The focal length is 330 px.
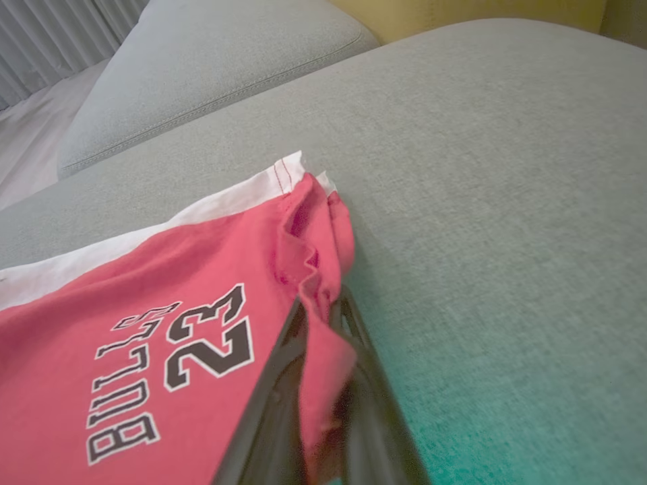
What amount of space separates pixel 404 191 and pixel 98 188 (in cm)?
24.7

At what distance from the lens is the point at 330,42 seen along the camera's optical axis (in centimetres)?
50.2

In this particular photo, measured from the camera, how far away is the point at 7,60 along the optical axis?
2.869m

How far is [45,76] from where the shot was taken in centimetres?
302.0

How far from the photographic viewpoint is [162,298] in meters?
0.136

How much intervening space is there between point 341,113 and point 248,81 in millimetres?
299

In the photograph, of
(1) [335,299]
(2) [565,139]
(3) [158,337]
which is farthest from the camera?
(2) [565,139]

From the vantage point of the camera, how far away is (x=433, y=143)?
0.646 feet

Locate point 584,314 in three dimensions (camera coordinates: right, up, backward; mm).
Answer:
(93, -25, -115)

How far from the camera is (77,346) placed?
0.126 meters

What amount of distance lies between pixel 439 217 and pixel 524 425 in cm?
9.1

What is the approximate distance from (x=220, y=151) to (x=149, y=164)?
70 mm

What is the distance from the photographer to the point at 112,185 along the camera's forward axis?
0.268 m

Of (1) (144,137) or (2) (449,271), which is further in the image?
(1) (144,137)

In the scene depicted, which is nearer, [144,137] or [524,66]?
[524,66]

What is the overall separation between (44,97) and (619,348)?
380.3cm

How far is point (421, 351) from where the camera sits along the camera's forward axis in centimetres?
11.9

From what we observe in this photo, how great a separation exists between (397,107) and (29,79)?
4129 millimetres

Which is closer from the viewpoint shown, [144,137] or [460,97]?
[460,97]

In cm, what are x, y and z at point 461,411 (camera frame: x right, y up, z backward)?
(4.6, -5.6, -10.5)

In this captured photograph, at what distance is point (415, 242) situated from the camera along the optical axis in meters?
0.151

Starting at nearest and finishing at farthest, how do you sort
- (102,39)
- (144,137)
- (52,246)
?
(52,246) < (144,137) < (102,39)

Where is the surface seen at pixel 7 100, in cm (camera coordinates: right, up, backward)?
(-295.8, 133.4, -304.0)
